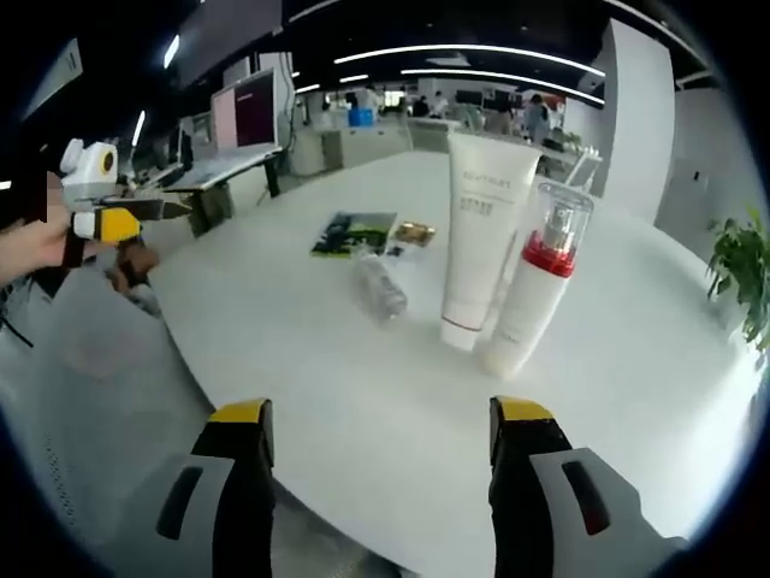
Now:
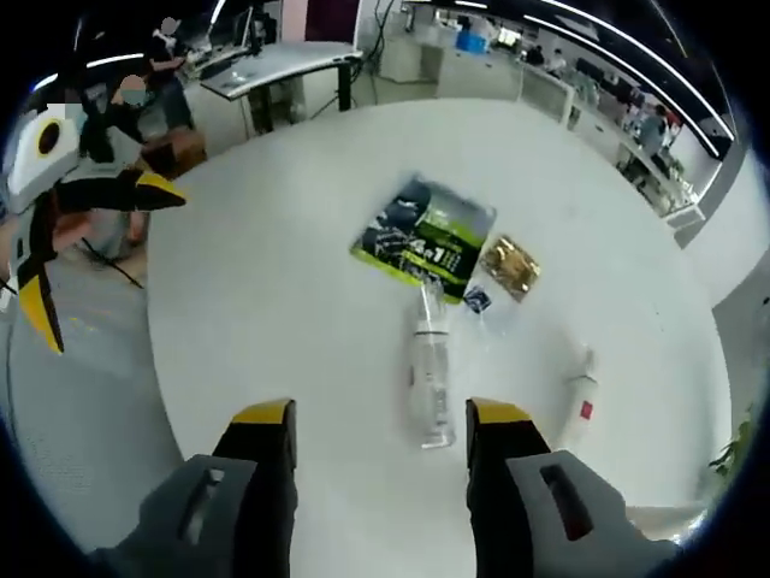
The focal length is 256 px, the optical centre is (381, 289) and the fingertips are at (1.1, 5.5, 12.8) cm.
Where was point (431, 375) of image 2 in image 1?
[376, 273]
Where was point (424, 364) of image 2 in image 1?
[369, 270]
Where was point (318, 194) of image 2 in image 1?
[279, 238]
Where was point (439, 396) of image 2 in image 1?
[384, 279]
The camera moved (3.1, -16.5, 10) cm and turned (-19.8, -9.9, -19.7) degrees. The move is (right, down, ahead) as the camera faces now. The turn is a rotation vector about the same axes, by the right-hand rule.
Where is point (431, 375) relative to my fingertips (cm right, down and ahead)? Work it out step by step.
Match in image 1: (376, 273)
Lens distortion: small
Corrected for the turn = (376, 273) rotated by (19.8, 9.9, 19.7) degrees = (444, 186)
Disparity in y = 186 - 375 = -189 px
Pixels from centre = 186 - 289 = -103 px
Depth = (focal length * move down - pixels from centre * move ahead) / disparity = (256 * (-16.5) - (-103) * 10) / (-189) = (-4224 - (-1030)) / (-189) = -3194 / (-189) = 16.9 cm
Right of the camera ~ 3.5 cm
Down from the camera ~ 6.0 cm
Offset = (right, down, depth) - fingertips = (3.5, 6.0, 16.9) - (1.1, 5.5, 12.8) = (2.4, 0.5, 4.1) cm
Would the fingertips close on that exact spot? no
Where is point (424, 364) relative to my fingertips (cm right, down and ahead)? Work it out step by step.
Match in image 1: (369, 270)
Lens distortion: small
Corrected for the turn = (369, 270) rotated by (19.8, 9.9, 19.7) degrees = (438, 181)
Disparity in y = 181 - 364 = -183 px
Pixels from centre = 181 - 289 = -108 px
Depth = (focal length * move down - pixels from centre * move ahead) / disparity = (256 * (-16.5) - (-108) * 10) / (-183) = (-4224 - (-1080)) / (-183) = -3144 / (-183) = 17.2 cm
Right of the camera ~ 3.0 cm
Down from the camera ~ 5.2 cm
Offset = (right, down, depth) - fingertips = (3.0, 5.2, 17.2) - (1.1, 5.5, 12.8) = (1.9, -0.3, 4.4) cm
Would the fingertips close on that exact spot? no
